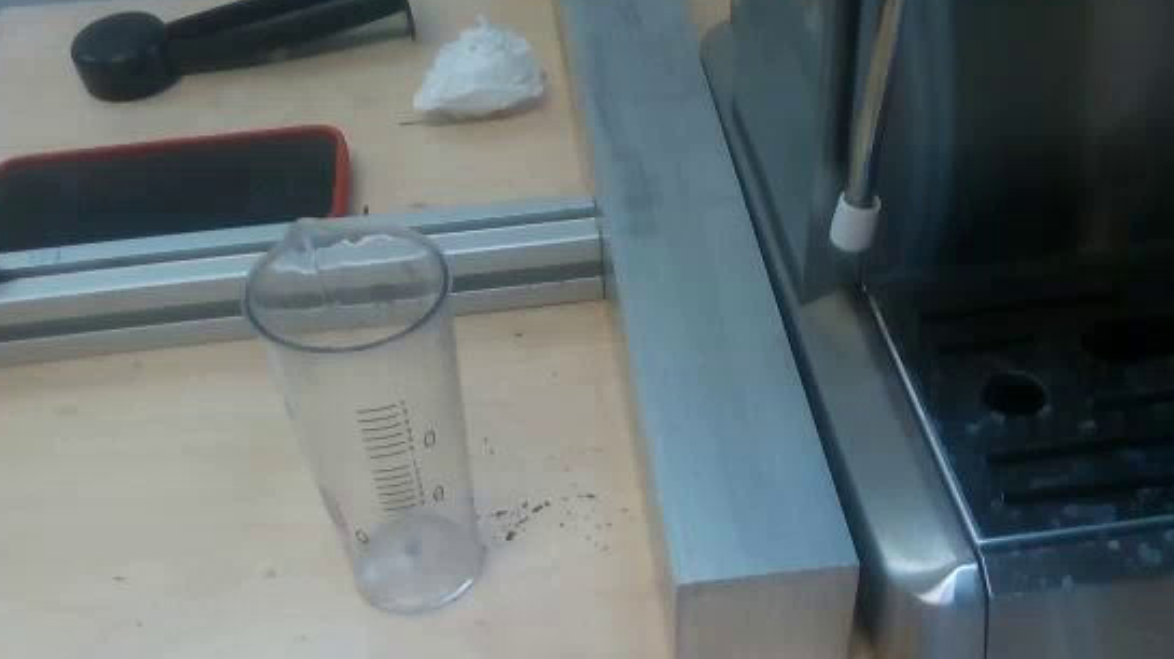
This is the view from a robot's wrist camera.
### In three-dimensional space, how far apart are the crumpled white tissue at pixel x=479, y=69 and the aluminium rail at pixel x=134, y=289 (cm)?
19.1 cm

